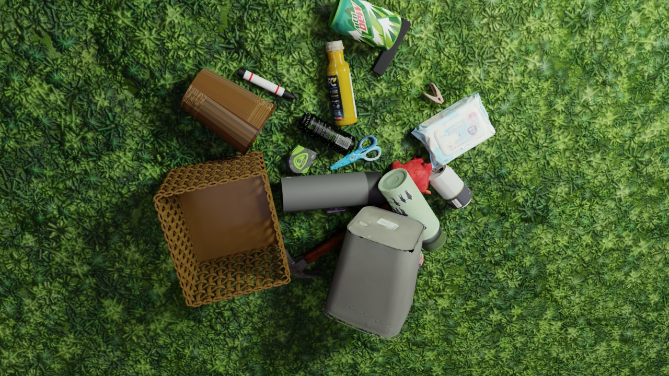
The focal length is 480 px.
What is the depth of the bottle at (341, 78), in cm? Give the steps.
Edge pixels: (333, 41), (346, 125)
Real size across the line of sight: about 19.5 cm
Size in the image = sqrt((346 - 333)^2 + (125 - 41)^2) = 85 px
Depth = focal length * real size / size in the image = 480 * 19.5 / 85 = 110.1 cm
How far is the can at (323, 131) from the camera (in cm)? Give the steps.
Edge pixels: (300, 119), (353, 148)
Real size across the line of sight: about 14.3 cm
Size in the image = sqrt((353 - 300)^2 + (148 - 119)^2) = 60 px
Depth = focal length * real size / size in the image = 480 * 14.3 / 60 = 114.4 cm
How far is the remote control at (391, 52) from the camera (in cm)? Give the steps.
Edge pixels: (407, 20), (375, 73)
Real size across the line of sight: about 14.3 cm
Size in the image = sqrt((407 - 375)^2 + (73 - 20)^2) = 62 px
Depth = focal length * real size / size in the image = 480 * 14.3 / 62 = 110.7 cm
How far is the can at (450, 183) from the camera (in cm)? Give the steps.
Edge pixels: (433, 168), (466, 206)
Real size across the line of sight: about 12.6 cm
Size in the image = sqrt((466 - 433)^2 + (206 - 168)^2) = 50 px
Depth = focal length * real size / size in the image = 480 * 12.6 / 50 = 121.0 cm
